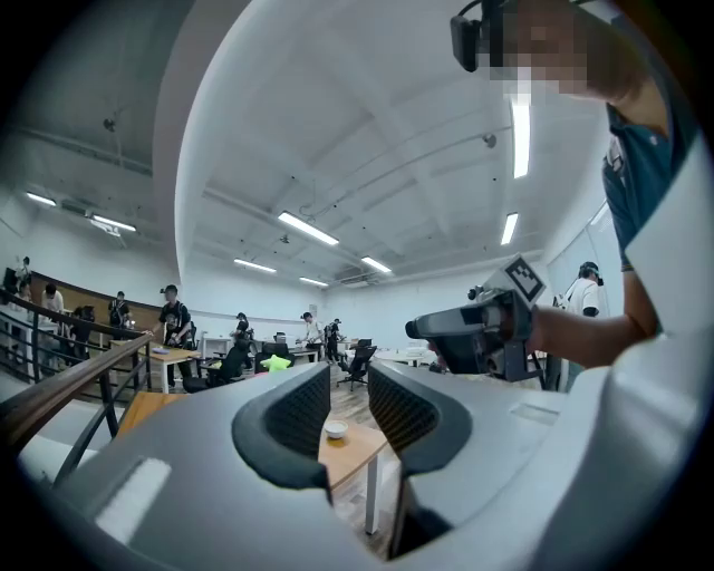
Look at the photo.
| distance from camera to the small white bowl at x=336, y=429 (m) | 0.57 |
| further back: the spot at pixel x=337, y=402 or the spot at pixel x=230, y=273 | spot at pixel x=230, y=273 |
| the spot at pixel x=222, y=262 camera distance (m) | 4.58 |
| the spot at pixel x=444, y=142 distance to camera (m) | 1.87 |
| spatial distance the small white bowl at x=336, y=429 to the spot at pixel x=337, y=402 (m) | 2.32 |
